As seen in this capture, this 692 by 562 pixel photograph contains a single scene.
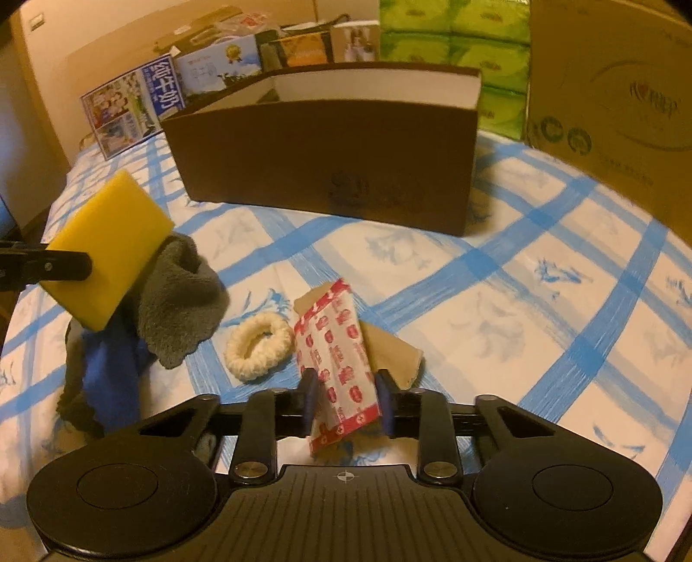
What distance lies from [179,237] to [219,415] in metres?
0.218

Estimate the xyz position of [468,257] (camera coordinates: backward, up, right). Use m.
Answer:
(-0.254, 0.034, 0.102)

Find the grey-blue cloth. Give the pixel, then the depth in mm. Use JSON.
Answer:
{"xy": [173, 302], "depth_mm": 214}

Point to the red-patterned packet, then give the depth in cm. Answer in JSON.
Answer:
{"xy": [338, 358], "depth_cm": 16.0}

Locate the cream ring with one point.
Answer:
[259, 346]

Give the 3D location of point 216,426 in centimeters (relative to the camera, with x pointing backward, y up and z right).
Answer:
(-7.9, -3.5, -3.5)

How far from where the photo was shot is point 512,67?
34.7 centimetres

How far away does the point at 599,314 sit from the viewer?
7.81 inches

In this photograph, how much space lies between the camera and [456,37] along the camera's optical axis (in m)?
0.365

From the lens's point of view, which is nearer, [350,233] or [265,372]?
[265,372]

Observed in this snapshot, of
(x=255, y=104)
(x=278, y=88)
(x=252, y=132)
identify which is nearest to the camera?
(x=255, y=104)

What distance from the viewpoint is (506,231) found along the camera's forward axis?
0.888 ft

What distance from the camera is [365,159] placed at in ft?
0.821

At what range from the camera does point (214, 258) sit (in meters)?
0.291

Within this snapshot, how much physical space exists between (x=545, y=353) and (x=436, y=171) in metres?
0.158

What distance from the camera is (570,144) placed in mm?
343

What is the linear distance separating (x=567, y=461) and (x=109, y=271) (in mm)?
261

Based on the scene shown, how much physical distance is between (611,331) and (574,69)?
13.77 inches

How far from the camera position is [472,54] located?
0.370 metres

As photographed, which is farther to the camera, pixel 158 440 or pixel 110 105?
pixel 110 105
